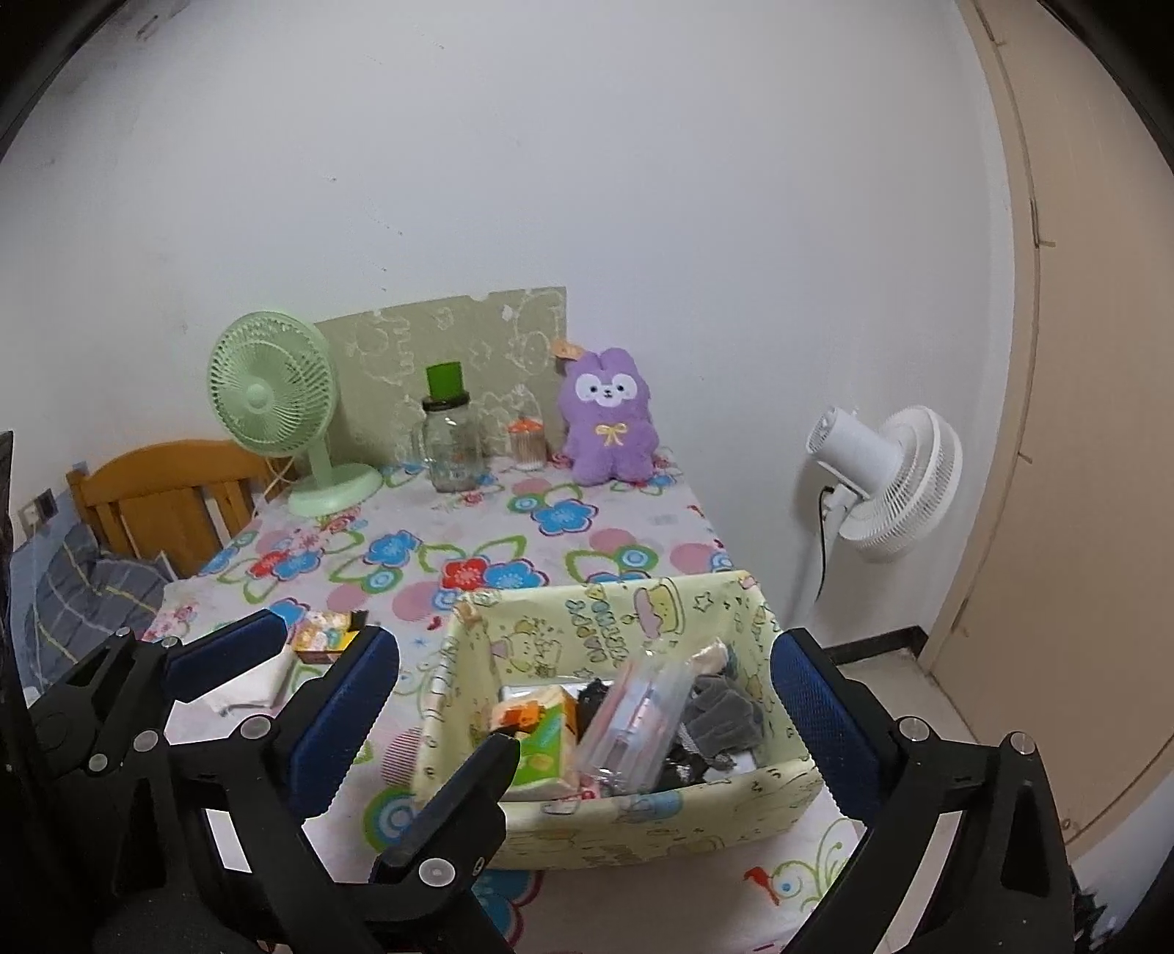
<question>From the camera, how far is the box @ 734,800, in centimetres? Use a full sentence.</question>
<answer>In this image, the depth of the box @ 734,800 is roughly 15.4 cm.</answer>
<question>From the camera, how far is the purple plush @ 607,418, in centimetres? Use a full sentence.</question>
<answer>In this image, the depth of the purple plush @ 607,418 is roughly 63.3 cm.</answer>
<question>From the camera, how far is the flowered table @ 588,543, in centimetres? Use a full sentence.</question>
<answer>In this image, the depth of the flowered table @ 588,543 is roughly 51.2 cm.</answer>
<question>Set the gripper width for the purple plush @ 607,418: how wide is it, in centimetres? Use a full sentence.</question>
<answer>The span of the purple plush @ 607,418 from edge to edge is 12.6 cm.</answer>
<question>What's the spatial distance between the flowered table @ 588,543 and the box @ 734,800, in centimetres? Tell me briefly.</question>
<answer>Straight-line distance, the flowered table @ 588,543 to the box @ 734,800: 37.2 cm.</answer>
